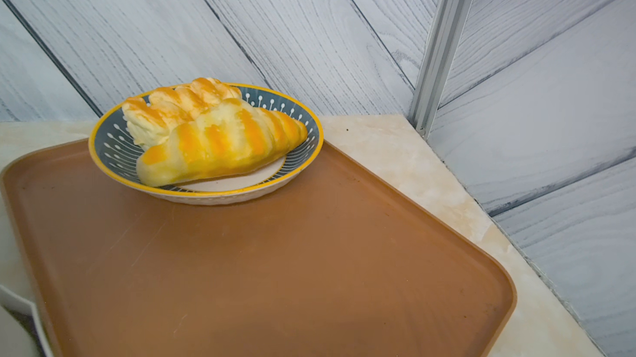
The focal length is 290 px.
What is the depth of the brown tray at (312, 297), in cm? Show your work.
Physical size ≈ 32.4 cm
Opposite edges: (37, 298), (514, 303)
Size in pixels = sqrt((514 - 37)^2 + (303 - 298)^2) = 477 px
Depth = focal length * physical size / size in pixels = 290 * 32.4 / 477 = 19.7 cm
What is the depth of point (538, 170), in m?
0.324
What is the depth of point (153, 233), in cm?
22.9
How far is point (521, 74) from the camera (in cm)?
33.5
